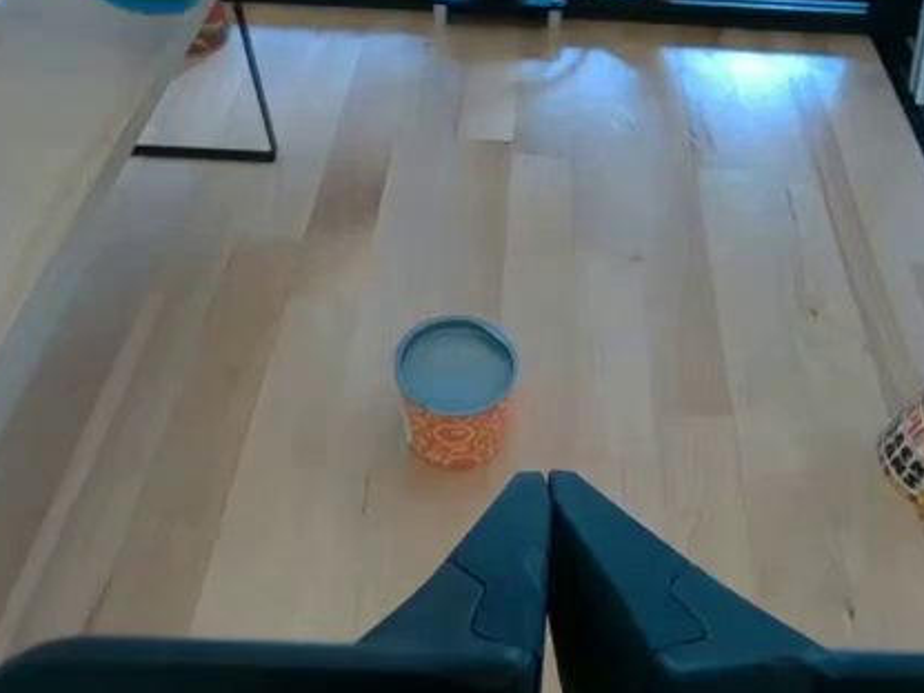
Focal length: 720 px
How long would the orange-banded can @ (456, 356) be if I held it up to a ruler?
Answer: ~0.083 m
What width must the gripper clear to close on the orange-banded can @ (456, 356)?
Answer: ~0.056 m
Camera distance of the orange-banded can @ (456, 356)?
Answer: ~0.388 m
